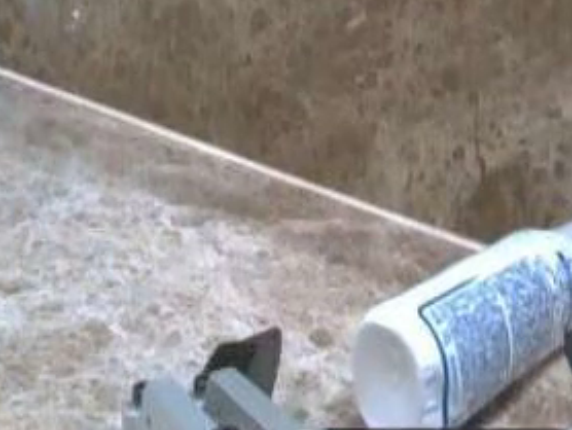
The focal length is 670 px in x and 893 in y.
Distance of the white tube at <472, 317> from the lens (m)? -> 0.220 meters.
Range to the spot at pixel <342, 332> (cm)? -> 27.2 centimeters.
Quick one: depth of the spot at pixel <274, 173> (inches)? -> 14.2 inches.
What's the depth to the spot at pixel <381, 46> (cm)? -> 32.2 centimeters.
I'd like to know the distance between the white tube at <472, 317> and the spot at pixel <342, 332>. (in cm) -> 6.6 centimeters.
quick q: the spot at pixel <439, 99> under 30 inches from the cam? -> Yes.
